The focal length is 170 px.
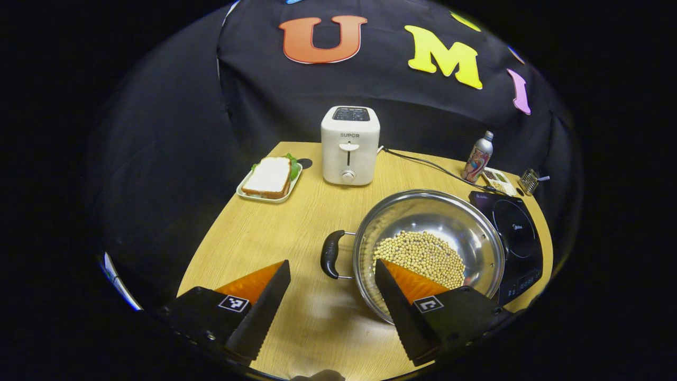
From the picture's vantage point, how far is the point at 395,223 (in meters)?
0.29

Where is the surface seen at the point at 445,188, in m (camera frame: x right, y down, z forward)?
(0.295, -0.019, 0.395)

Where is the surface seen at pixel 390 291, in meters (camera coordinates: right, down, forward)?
(0.040, 0.082, 0.103)

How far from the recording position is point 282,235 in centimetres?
29.2

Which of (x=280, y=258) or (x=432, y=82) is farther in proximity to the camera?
(x=432, y=82)

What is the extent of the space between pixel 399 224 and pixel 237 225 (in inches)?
12.63

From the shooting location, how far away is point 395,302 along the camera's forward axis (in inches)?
3.45

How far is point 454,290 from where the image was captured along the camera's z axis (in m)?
0.07

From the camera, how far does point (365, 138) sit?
1.018ft

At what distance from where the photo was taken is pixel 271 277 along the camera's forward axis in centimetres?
10.7

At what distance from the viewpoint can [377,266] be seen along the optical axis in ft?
0.47

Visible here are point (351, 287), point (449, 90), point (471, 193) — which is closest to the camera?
point (351, 287)

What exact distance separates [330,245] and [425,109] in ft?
2.07

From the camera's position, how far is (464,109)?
0.47m

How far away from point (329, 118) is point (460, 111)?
0.58 metres

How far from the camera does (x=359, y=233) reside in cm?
22.8

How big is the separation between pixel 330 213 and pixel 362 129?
0.20m

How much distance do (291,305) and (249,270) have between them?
9.9cm

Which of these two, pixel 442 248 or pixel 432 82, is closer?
pixel 442 248

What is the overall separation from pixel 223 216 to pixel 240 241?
0.09 m

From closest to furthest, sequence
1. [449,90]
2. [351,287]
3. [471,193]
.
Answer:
[351,287] → [471,193] → [449,90]

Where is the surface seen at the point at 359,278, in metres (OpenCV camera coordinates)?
(0.027, 0.116, 0.182)

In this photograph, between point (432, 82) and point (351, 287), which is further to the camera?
point (432, 82)
